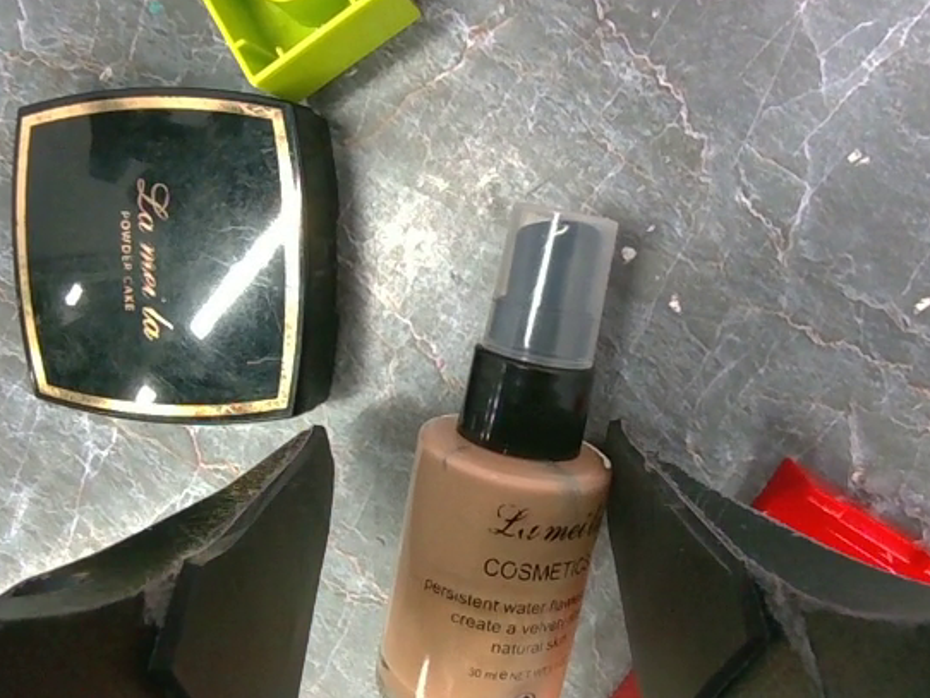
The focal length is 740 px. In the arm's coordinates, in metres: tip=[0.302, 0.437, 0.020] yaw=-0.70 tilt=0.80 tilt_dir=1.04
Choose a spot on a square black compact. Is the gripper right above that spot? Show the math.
Square black compact: pixel (172, 179)
Where the gripper would land: (467, 444)
Gap right in the image ≈ -0.056 m
Gap up in the image ≈ 0.053 m
Image right, in the arm's axes = (cos(yaw), sin(yaw)) = (cos(-0.70), sin(-0.70)) = (0.765, -0.644)
Image up, in the arm's axes = (-sin(yaw), cos(yaw)) = (0.644, 0.765)
Move = gap right × image right + gap up × image up = -0.056 × (0.765, -0.644) + 0.053 × (0.644, 0.765) = (-0.009, 0.077) m
Target = tip + move = (0.302, 0.437) + (-0.009, 0.077) = (0.293, 0.514) m
Length of the move = √((-0.009)² + 0.077²) = 0.078 m
Lined up (within 0.02 m)? 0.078 ≥ 0.02, so no
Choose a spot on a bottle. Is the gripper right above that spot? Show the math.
Bottle: pixel (512, 477)
Where the gripper would land: (467, 444)
Gap right in the image ≈ 0.013 m
Gap up in the image ≈ 0.000 m
Image right, in the arm's axes = (cos(yaw), sin(yaw)) = (cos(-0.70), sin(-0.70)) = (0.765, -0.644)
Image up, in the arm's axes = (-sin(yaw), cos(yaw)) = (0.644, 0.765)
Move = gap right × image right + gap up × image up = 0.013 × (0.765, -0.644) + 0.000 × (0.644, 0.765) = (0.010, -0.008) m
Target = tip + move = (0.302, 0.437) + (0.010, -0.008) = (0.312, 0.429) m
Length of the move = √(0.010² + (-0.008)²) = 0.013 m
Lined up (within 0.02 m)? 0.013 < 0.02, so yes
